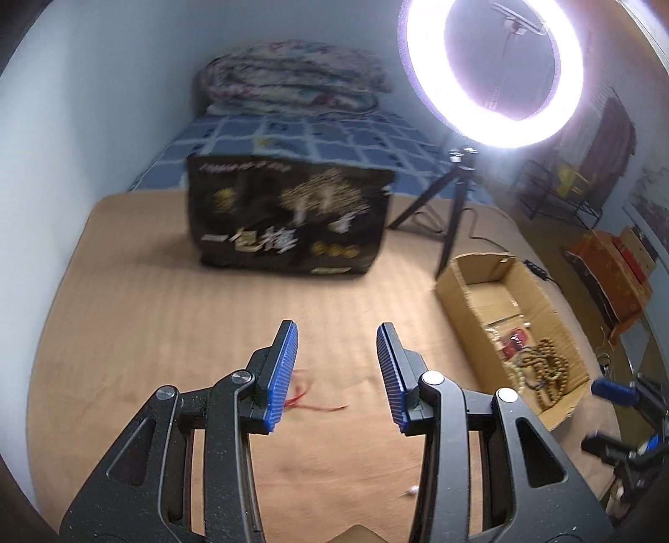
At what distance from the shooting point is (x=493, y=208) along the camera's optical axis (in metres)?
0.62

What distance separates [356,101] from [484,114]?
80.7 centimetres

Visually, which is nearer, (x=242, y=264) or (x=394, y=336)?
(x=394, y=336)

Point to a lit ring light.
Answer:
(494, 71)

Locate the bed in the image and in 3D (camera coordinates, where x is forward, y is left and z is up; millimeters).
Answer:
[167,318], at (247, 193, -62)

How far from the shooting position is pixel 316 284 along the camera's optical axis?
1.071 ft

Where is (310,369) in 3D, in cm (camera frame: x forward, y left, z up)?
(24.7, 2.6, -10.8)

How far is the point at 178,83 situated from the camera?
21.76 inches

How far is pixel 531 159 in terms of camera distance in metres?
1.42

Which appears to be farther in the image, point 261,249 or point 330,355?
point 261,249

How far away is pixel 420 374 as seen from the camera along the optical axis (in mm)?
80

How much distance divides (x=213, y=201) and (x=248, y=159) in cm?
6.3

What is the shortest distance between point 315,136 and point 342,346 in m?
0.67

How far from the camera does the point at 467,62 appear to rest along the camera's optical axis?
19.6 cm

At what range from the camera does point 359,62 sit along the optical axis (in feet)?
2.43

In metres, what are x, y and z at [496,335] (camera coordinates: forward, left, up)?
(0.309, -0.232, -0.103)

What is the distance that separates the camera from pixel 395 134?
941 mm

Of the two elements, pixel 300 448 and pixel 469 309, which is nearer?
pixel 300 448

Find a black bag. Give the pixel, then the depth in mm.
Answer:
(289, 217), 285 mm

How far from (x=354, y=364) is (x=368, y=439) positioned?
83mm
